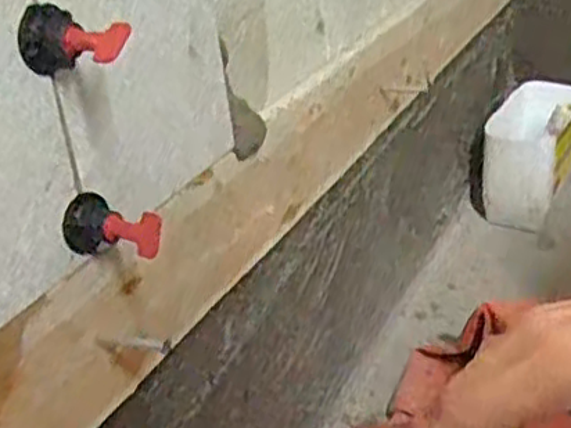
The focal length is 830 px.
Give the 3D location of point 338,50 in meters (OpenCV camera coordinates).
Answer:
(0.049, -0.150, 0.754)

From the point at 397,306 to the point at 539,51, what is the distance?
761 millimetres

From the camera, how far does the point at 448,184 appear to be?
1198 mm

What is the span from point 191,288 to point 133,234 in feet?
0.46

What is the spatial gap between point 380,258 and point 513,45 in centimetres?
67.8

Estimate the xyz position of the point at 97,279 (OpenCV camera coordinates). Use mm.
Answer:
(-103, 36, 456)

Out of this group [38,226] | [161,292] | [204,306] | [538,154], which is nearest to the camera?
[38,226]

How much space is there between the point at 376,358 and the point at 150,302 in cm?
48.8

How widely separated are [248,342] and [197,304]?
0.14 meters

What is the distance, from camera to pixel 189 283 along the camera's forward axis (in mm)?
549

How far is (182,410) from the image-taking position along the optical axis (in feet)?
1.98

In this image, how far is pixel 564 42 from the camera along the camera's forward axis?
1.54 m

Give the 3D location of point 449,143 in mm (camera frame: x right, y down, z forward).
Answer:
(236, -102, 1189)

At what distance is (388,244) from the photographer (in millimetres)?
978

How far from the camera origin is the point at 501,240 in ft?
4.14

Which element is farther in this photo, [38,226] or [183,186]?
[183,186]

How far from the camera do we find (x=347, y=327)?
2.839ft

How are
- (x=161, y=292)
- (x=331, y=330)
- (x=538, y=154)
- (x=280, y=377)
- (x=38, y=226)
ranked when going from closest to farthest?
(x=38, y=226) → (x=161, y=292) → (x=280, y=377) → (x=331, y=330) → (x=538, y=154)

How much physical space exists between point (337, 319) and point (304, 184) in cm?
20.6

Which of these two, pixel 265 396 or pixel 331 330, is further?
pixel 331 330

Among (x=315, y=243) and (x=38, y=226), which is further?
(x=315, y=243)

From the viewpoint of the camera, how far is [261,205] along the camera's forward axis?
0.62 metres

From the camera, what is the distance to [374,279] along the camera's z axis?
3.078 ft
